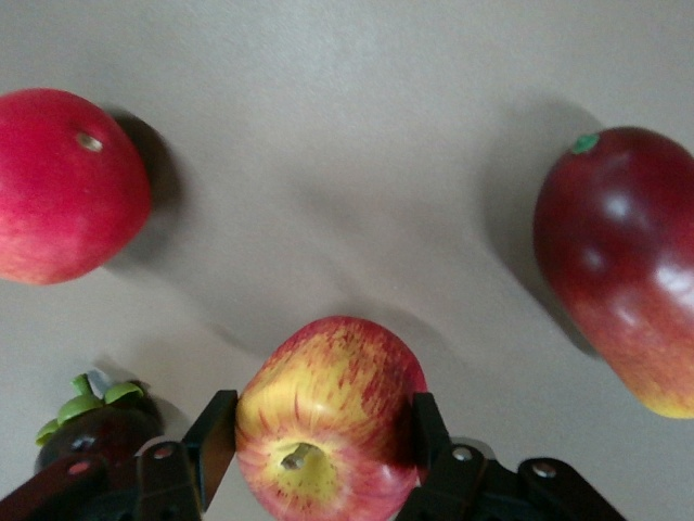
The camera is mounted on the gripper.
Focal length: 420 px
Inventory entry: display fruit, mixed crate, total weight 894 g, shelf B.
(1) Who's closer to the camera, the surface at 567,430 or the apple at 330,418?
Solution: apple at 330,418
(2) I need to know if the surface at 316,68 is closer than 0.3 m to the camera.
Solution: yes
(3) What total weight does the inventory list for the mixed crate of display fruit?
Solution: 894 g
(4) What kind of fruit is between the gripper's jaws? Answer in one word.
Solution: Apple
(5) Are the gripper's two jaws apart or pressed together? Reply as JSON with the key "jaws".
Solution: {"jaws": "apart"}
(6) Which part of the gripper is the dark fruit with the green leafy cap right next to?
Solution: the left jaw
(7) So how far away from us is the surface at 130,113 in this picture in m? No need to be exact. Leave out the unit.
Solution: 0.20
